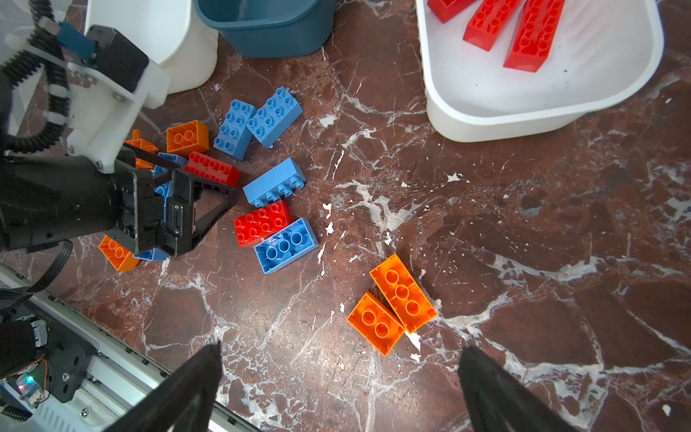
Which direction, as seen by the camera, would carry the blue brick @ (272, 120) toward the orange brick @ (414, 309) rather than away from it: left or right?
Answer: right
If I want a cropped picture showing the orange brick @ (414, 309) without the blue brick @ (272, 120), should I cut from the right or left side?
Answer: left
